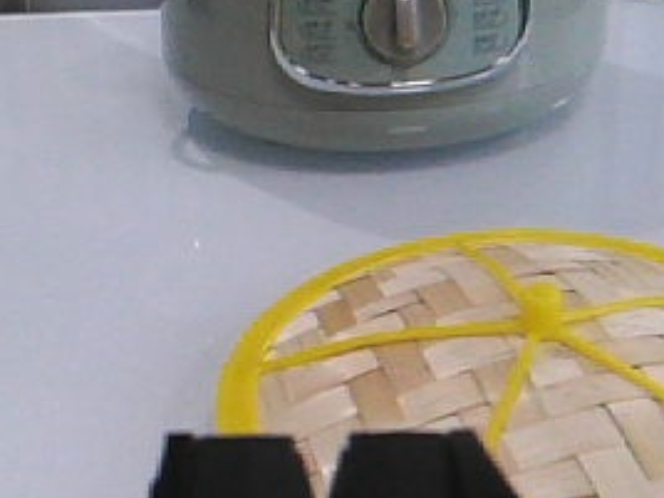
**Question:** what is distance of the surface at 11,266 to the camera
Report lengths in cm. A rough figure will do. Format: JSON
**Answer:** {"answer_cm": 54}

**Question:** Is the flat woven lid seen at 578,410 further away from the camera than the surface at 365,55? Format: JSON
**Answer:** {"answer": false}

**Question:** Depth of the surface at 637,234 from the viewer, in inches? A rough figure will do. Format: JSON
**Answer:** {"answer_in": 21}

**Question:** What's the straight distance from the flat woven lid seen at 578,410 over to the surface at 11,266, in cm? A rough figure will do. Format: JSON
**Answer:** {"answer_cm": 28}

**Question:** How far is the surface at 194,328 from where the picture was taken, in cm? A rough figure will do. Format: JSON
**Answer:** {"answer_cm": 49}

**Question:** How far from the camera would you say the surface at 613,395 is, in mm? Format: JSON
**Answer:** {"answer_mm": 378}

